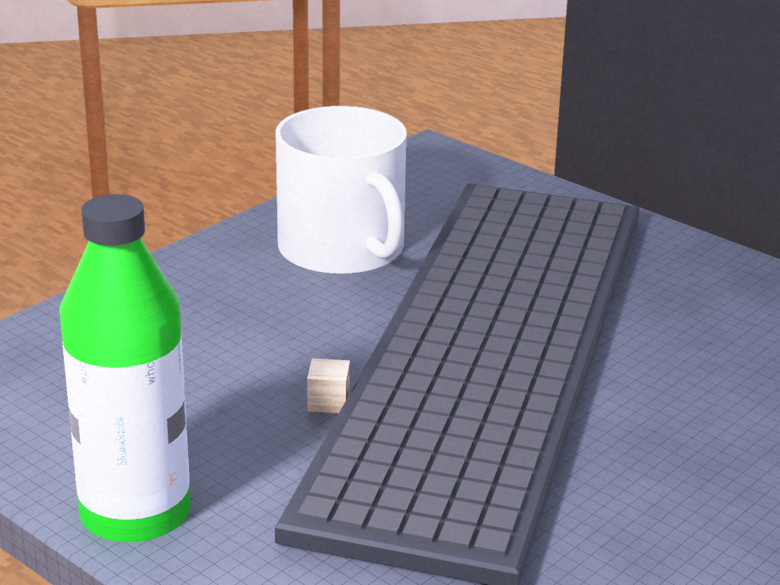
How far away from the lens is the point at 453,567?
2.693ft

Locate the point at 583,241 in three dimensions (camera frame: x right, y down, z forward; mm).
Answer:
(135, -36, 1118)

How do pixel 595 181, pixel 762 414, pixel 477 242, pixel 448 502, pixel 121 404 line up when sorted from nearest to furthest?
pixel 121 404
pixel 448 502
pixel 762 414
pixel 477 242
pixel 595 181

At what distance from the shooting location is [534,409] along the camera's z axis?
93.3 cm

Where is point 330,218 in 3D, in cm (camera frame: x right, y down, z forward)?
(-4.0, -5.0, 108.7)

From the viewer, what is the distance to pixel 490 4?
367.0 cm

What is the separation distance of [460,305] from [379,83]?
7.719 feet

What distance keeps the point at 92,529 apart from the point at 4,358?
19.2 centimetres

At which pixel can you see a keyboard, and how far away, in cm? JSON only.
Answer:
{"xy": [468, 391], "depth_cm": 94.8}

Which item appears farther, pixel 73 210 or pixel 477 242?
pixel 73 210

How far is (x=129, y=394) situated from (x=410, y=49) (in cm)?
278.1

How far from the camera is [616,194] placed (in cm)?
147.8

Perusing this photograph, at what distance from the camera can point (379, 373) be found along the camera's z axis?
37.96 inches

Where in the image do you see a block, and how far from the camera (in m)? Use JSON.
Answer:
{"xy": [327, 385], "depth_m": 0.948}

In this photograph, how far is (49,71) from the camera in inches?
132.67

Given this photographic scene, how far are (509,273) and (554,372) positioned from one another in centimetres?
12.3

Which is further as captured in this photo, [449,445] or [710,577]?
[449,445]

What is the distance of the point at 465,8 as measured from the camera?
366.4 centimetres

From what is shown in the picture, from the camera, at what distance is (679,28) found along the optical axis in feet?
4.481
